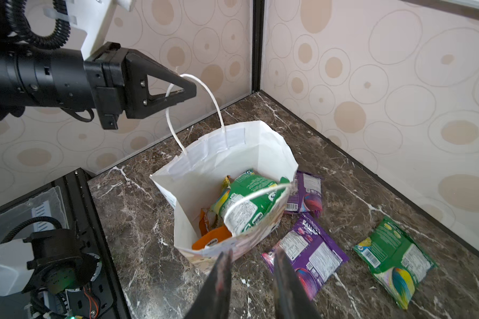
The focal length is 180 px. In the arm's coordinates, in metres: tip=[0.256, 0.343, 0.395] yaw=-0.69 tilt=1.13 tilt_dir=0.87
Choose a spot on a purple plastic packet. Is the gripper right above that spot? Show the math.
Purple plastic packet: pixel (315, 254)
Where the gripper would land: (248, 295)
Gap right in the picture ≈ 0.157 m
Gap up in the picture ≈ 0.071 m
Picture right, in the arm's axes = (cos(yaw), sin(yaw)) = (cos(-0.69), sin(-0.69)) = (0.771, -0.637)
Picture up, in the arm's axes = (-sin(yaw), cos(yaw)) = (0.637, 0.771)
Move = gap right × picture right + gap up × picture up = 0.157 × (0.771, -0.637) + 0.071 × (0.637, 0.771) = (0.166, -0.045) m
Target = tip + move = (0.256, 0.343) + (0.166, -0.045) = (0.422, 0.298) m
Length of the move = √(0.166² + (-0.045)²) = 0.172 m
Lined up (within 0.02 m)? 0.172 ≥ 0.02, so no
